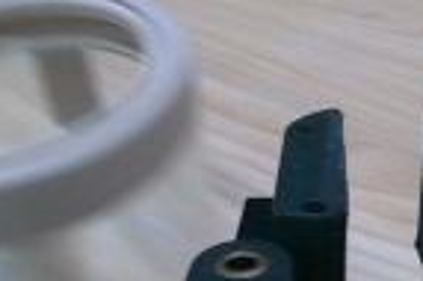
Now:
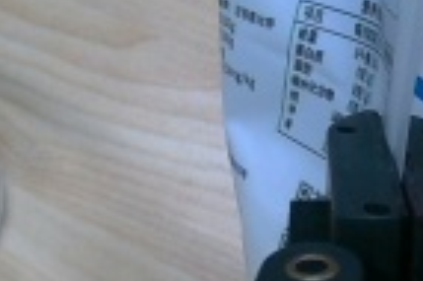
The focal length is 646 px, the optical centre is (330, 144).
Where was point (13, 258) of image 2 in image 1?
out of view
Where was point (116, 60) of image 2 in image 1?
hidden
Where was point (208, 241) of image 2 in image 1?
out of view
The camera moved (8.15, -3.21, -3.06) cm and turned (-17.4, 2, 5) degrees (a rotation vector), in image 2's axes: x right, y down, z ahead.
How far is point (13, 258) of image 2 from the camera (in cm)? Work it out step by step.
Match in image 1: out of view, so can't triangulate
Depth by eye ~ 22.8 cm
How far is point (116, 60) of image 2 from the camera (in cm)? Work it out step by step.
Match in image 1: hidden, so can't triangulate
Depth by eye ~ 27.6 cm
